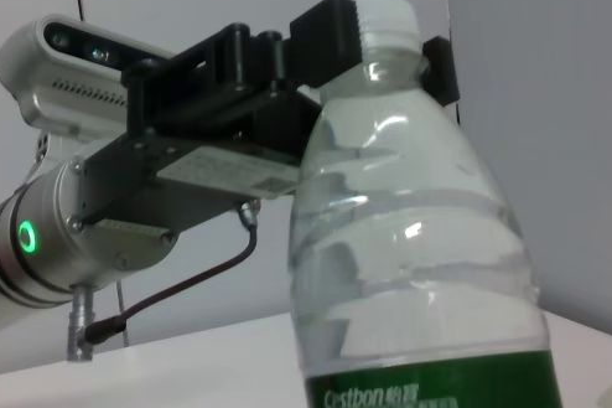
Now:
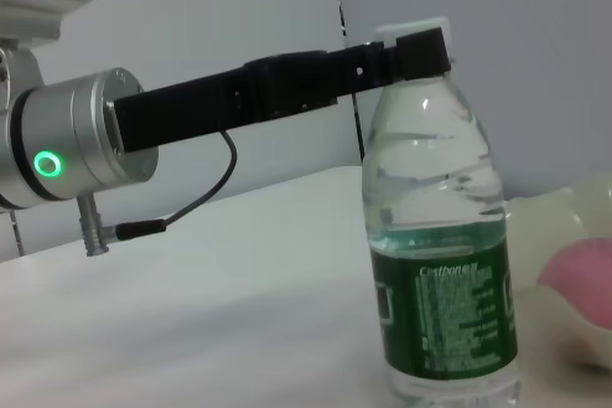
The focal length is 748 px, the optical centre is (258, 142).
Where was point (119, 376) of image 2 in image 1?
out of view
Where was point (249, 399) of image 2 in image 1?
out of view
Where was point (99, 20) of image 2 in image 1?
hidden
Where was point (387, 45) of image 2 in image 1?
moved
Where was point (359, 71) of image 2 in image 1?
moved
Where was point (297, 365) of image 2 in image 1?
out of view
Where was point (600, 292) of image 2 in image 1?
out of view
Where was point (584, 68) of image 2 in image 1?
out of view
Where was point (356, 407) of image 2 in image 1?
out of view
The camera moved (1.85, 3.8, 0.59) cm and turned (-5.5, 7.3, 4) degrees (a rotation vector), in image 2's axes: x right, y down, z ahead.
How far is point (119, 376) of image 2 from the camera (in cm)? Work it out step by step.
Same point in image 1: out of view, so can't triangulate
Estimated depth ≈ 43.7 cm
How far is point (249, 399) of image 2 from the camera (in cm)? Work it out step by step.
Same point in image 1: out of view, so can't triangulate
Estimated depth ≈ 38.8 cm
